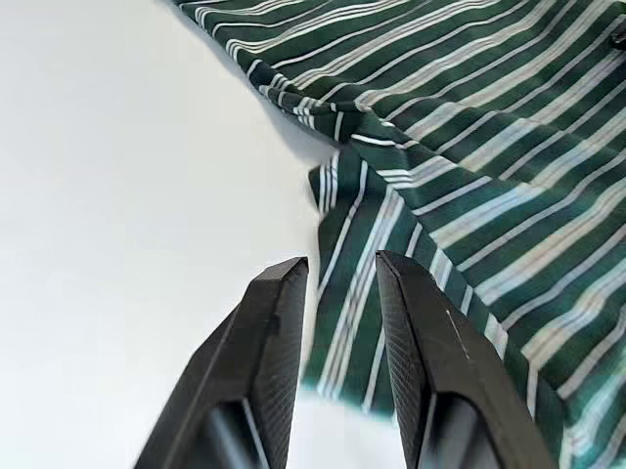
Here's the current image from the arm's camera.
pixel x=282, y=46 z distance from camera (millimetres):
236
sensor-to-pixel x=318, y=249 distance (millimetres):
189
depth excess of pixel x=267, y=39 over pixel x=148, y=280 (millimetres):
56
